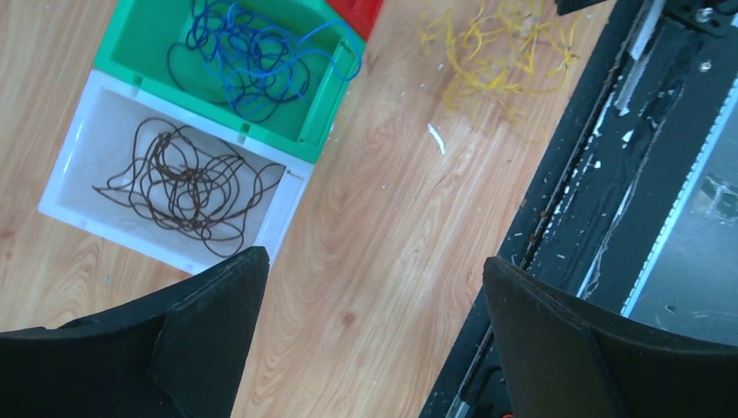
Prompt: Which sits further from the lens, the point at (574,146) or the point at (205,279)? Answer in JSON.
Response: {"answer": "point at (574,146)"}

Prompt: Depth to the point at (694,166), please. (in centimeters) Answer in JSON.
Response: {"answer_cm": 40.2}

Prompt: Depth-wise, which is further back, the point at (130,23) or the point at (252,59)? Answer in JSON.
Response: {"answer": "point at (252,59)"}

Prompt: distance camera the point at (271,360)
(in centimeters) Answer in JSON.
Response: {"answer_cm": 39.4}

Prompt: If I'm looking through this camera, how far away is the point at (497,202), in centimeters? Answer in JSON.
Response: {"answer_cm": 39.5}

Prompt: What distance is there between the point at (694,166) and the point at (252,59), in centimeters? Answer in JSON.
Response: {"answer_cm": 47.4}

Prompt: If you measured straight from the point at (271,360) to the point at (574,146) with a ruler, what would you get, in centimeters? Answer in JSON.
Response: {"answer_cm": 39.3}

